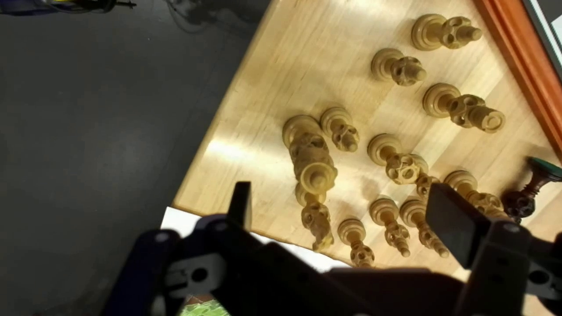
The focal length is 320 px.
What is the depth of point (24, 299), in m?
1.754
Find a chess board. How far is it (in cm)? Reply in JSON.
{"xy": [303, 73], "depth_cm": 27.9}
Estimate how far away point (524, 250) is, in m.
0.099
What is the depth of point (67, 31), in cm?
122.2
